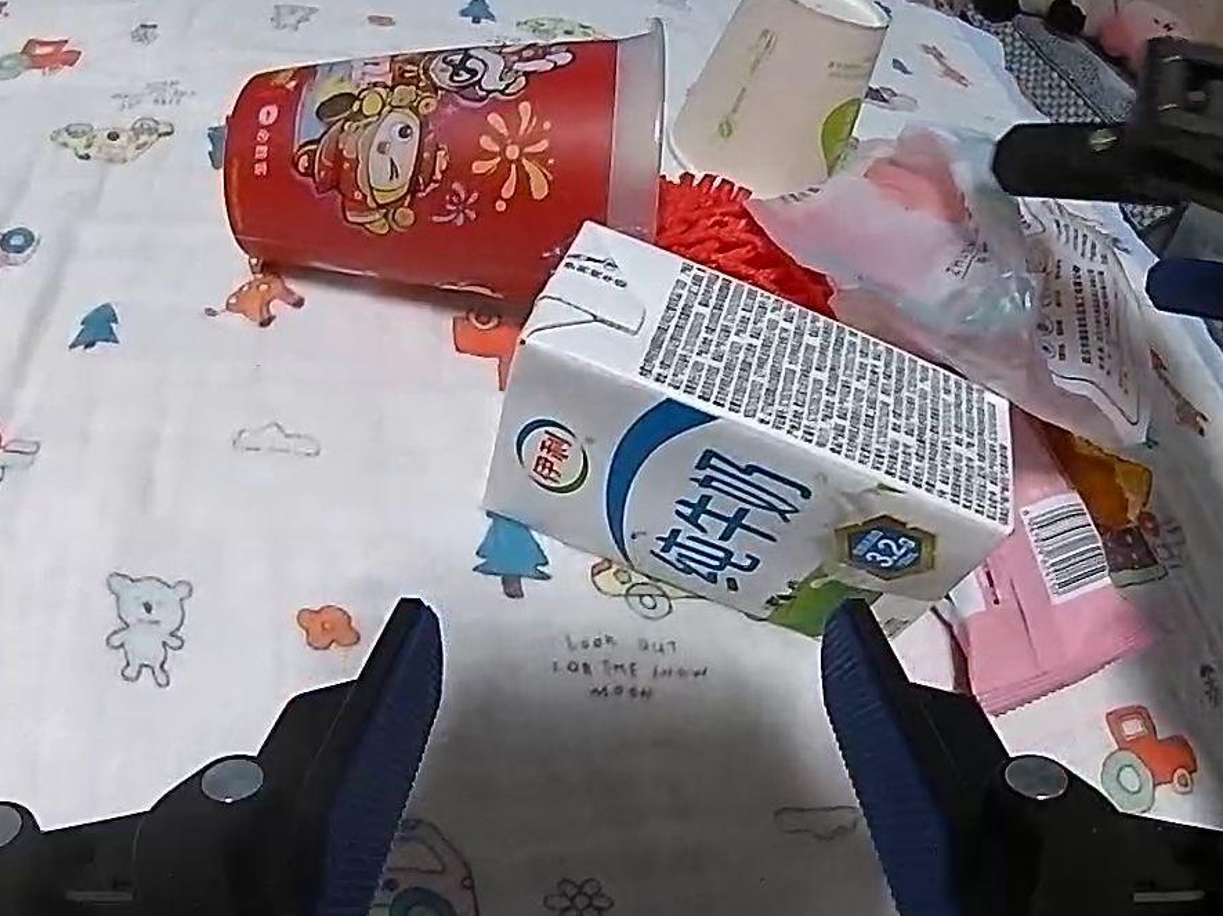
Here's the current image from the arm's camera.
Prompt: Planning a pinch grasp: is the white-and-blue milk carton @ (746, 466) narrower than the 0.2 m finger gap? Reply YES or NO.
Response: YES

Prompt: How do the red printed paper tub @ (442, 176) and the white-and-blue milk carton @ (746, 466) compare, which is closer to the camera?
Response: white-and-blue milk carton

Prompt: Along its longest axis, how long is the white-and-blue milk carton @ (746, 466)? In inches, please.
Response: 4.1

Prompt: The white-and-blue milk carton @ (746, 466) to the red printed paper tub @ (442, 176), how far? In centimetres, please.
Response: 10.2

